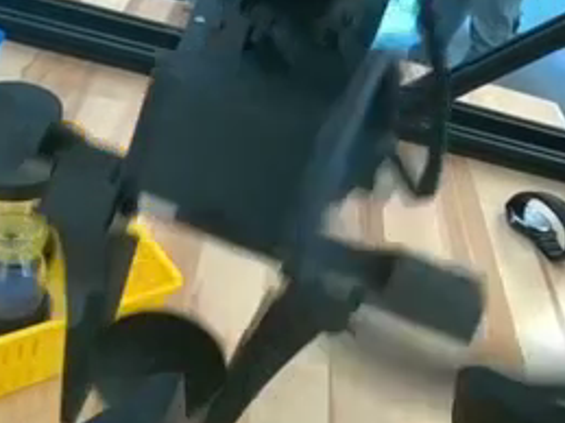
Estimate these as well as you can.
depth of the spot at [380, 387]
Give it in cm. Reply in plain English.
Roughly 40.9 centimetres.
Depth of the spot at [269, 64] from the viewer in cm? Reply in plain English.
About 19.8 centimetres.
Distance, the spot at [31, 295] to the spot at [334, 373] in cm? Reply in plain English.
approx 17.5 centimetres
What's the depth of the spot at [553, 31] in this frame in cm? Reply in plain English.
Estimated at 60.4 centimetres.
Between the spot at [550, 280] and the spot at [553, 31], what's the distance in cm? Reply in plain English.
They're about 21.1 centimetres apart.
